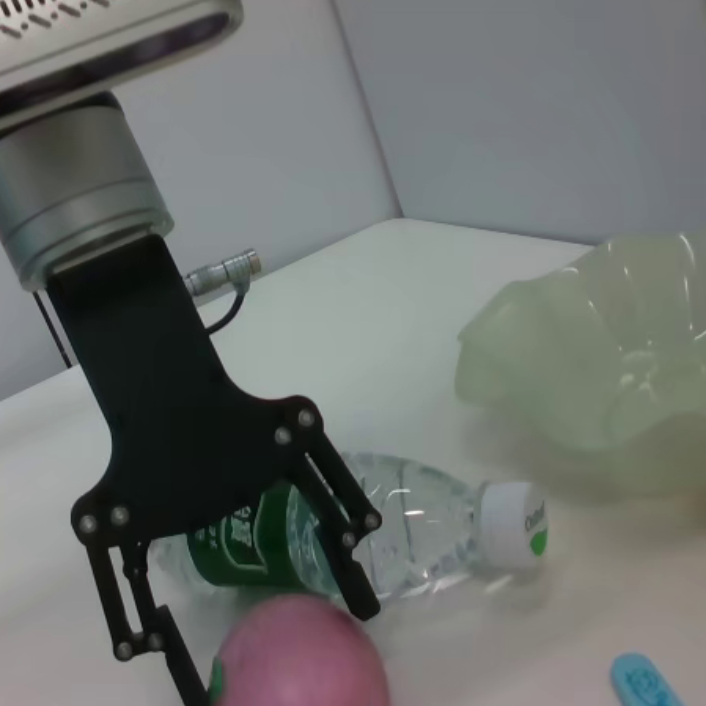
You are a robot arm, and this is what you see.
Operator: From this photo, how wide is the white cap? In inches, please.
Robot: About 1.1 inches
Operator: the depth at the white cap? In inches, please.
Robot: About 14.2 inches
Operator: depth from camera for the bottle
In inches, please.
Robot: About 14.9 inches
